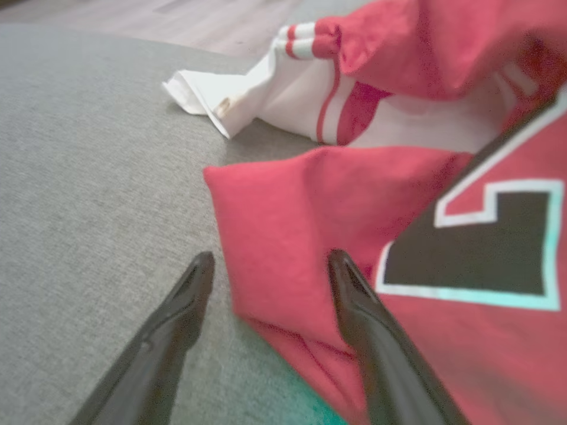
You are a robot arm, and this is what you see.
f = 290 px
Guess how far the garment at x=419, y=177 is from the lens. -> Roughly 104 millimeters
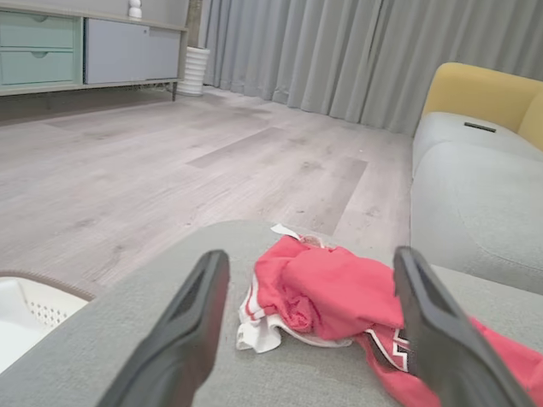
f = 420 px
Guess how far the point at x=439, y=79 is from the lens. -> Roughly 2838 millimeters
